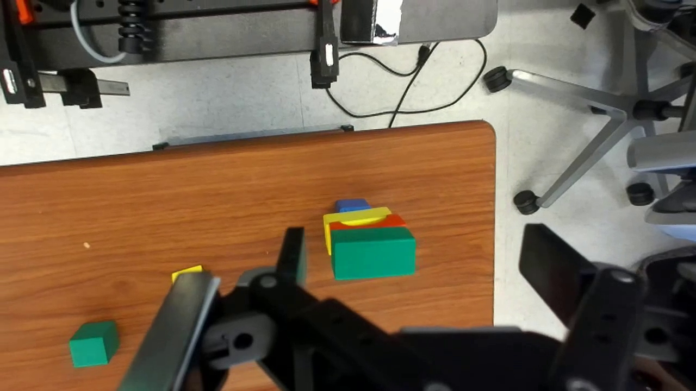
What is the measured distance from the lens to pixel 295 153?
0.381 metres

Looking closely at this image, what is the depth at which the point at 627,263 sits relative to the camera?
4.557 ft

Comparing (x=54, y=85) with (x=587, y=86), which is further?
(x=587, y=86)

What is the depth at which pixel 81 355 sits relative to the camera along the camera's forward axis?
36.8 cm

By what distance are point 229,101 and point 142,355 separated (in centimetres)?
105.6

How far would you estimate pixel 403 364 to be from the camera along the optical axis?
7.5cm

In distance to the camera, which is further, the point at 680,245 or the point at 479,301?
the point at 680,245

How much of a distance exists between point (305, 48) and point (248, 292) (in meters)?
0.334

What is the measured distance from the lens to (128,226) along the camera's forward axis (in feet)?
1.232

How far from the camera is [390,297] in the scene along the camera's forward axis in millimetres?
426

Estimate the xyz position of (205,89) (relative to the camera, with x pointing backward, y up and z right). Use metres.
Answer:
(-1.048, 0.282, -0.377)

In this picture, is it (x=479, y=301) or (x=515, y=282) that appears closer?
(x=479, y=301)

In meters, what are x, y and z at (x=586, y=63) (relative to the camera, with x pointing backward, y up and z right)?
(-1.189, 0.398, 0.708)

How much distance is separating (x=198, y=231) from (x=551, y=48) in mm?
1173

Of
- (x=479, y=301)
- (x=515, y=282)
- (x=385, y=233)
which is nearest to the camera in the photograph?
(x=385, y=233)

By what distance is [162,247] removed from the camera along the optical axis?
0.384 m

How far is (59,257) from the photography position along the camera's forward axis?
14.69 inches

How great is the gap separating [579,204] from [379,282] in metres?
1.153

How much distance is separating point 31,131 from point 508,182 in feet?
4.397

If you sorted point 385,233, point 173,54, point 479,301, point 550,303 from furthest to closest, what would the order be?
point 479,301 → point 173,54 → point 385,233 → point 550,303

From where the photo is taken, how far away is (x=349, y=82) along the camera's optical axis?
111.4 centimetres

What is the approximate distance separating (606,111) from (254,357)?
4.280 feet

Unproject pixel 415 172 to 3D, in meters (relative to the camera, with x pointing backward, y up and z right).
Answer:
(-0.400, 0.024, 0.067)
